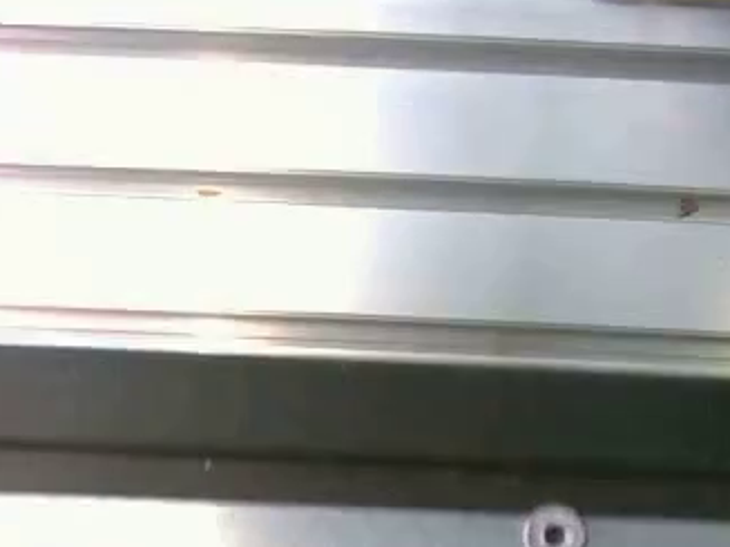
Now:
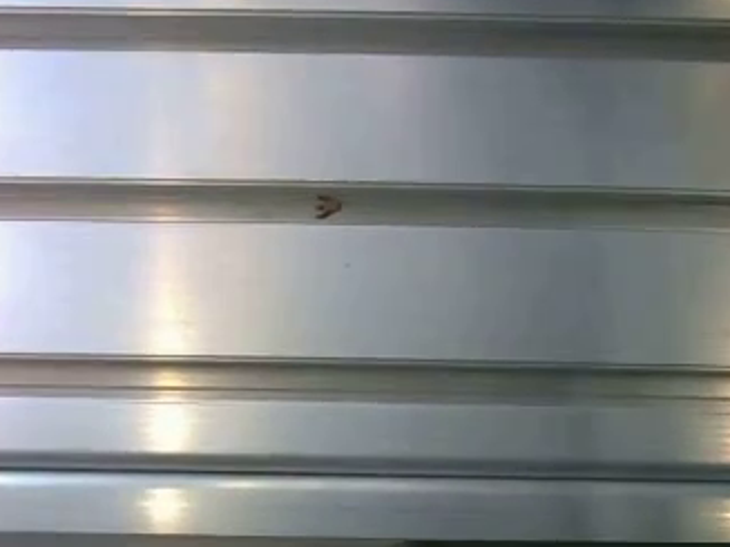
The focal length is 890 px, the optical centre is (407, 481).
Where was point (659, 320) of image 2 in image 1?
out of view
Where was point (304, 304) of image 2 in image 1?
[669, 287]
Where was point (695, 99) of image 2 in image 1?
out of view
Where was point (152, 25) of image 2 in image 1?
[554, 54]
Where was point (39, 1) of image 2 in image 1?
[463, 31]
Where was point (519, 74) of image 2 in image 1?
out of view
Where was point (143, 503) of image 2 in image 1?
hidden
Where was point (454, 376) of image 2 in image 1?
out of view
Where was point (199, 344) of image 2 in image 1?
[584, 316]
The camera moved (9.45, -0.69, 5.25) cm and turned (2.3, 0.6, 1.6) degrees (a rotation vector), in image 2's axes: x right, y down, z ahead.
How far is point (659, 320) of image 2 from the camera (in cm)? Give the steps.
Match in image 1: out of view, so can't triangulate
Depth by eye ≈ 20.3 cm
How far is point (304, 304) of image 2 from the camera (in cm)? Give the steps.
Match in image 1: (669, 287)
Lens distortion: small
Without the rotation = (669, 287) rotated by (-2.3, -0.6, -1.6) degrees = (652, 318)
Shift in x = 652 - 304 = 348 px
Pixels from centre = 652 - 407 = 245 px
Depth = (focal length · move right - pixels from centre · move ahead) / shift = (890 · 9.45 - 245 · 5.25) / 348 = (8410.5 - 1286.25) / 348 = 7124.25 / 348 = 20.5 cm
